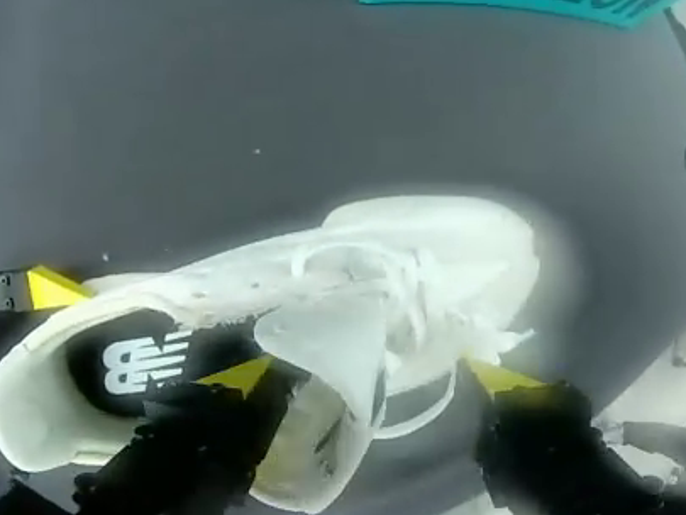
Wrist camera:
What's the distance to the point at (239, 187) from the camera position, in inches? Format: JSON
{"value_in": 8.1}
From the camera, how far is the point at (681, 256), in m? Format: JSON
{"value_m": 0.291}
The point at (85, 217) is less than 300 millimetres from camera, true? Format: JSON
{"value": true}
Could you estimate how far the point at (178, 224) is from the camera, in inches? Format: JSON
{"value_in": 7.9}
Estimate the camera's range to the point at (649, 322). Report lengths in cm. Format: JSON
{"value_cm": 27.6}
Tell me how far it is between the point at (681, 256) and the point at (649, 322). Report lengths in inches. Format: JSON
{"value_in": 4.4}
